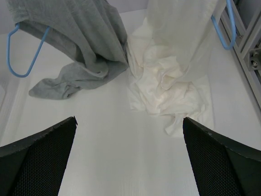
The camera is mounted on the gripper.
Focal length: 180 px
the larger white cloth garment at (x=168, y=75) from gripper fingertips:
31.1 cm
